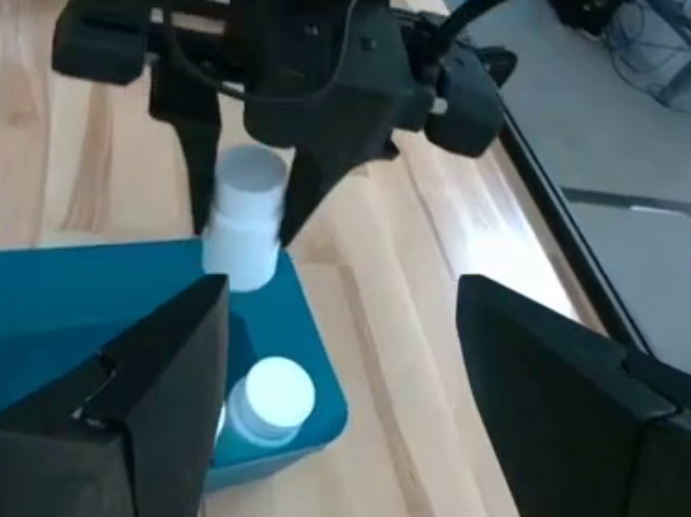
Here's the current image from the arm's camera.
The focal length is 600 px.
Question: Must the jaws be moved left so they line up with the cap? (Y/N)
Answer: Y.

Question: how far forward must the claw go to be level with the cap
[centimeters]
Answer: About 17.0 centimeters.

